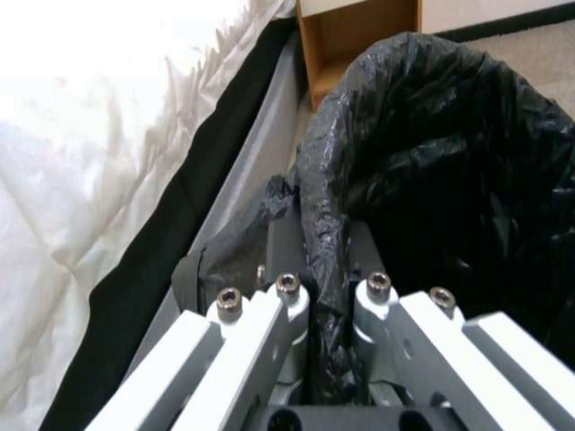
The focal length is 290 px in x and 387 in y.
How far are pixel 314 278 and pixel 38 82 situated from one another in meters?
0.328

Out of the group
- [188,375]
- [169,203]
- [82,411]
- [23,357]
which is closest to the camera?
[188,375]

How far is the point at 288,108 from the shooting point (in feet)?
3.337

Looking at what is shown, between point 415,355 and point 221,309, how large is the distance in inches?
2.17

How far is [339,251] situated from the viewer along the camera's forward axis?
0.101 metres

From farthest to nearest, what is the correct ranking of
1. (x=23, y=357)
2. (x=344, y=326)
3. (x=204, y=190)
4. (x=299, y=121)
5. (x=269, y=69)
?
(x=299, y=121) > (x=269, y=69) > (x=204, y=190) > (x=23, y=357) > (x=344, y=326)

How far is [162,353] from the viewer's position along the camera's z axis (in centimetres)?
7.4

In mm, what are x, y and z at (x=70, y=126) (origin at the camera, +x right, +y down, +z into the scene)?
(-227, -70, 305)

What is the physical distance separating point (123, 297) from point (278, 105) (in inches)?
24.51

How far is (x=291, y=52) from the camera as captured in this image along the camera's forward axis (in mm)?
1101

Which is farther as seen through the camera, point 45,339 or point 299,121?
point 299,121

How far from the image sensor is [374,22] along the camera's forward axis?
1.236 metres

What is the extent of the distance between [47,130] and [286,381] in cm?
31.8

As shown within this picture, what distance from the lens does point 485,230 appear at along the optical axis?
19.3 cm

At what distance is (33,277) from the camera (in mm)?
270

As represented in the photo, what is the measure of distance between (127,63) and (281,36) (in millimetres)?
832

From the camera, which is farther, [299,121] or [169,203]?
[299,121]

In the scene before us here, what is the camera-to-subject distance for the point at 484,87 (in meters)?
0.162

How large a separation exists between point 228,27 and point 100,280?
1.503 feet

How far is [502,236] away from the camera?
189 mm

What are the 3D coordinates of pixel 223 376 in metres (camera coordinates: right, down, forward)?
(-0.014, 0.028, 0.067)

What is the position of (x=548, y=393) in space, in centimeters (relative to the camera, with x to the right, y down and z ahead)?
(5.5, 2.8, 6.1)

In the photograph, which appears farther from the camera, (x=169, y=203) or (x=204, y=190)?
(x=204, y=190)
